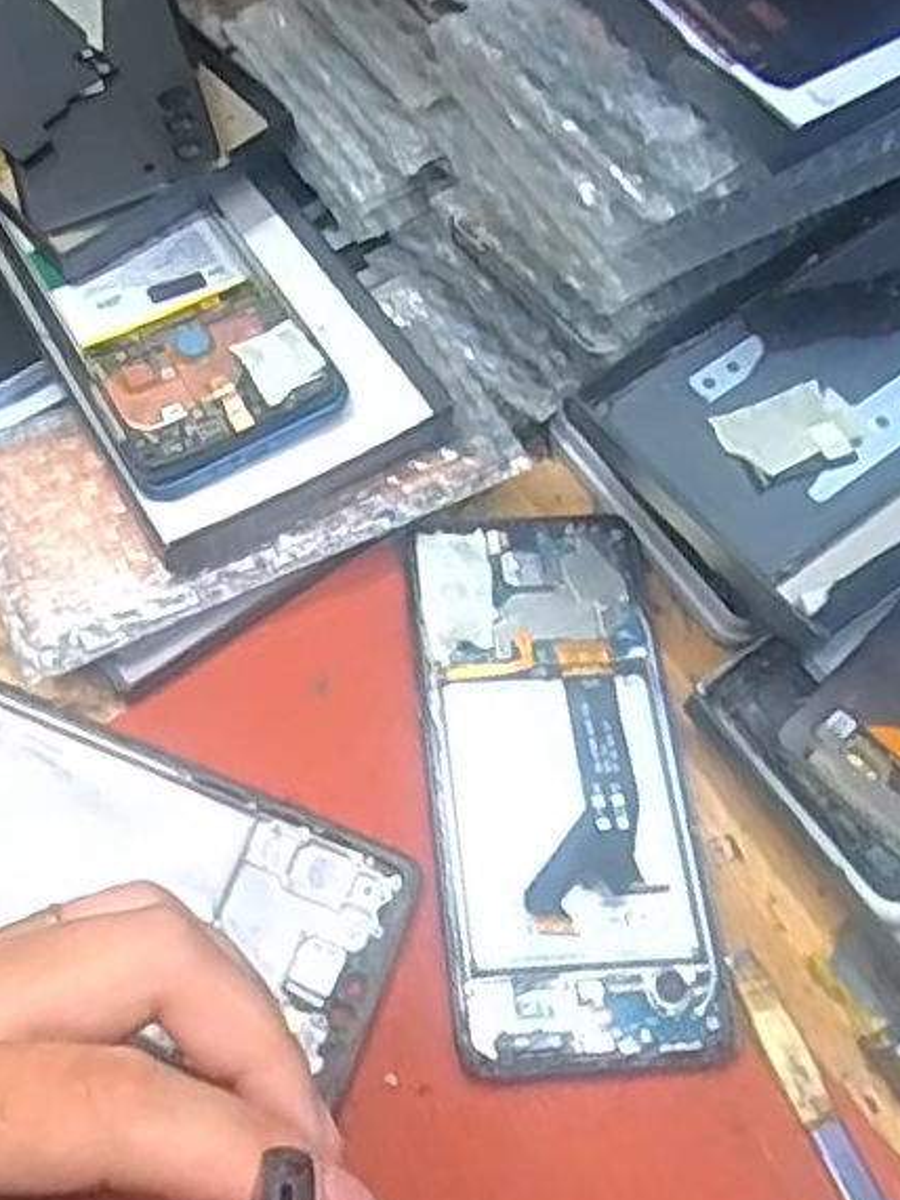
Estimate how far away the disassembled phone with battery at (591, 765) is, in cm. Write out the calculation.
Edges: (539, 520), (598, 1075)
Actual span ≈ 16.2 cm
Span in pixels = √((598 - 539)² + (1075 - 520)²) = 558 px
Focal length ≈ 1230 px
Distance = focal length × actual span / span in pixels = 1230 × 16.2 / 558 = 35.7 cm
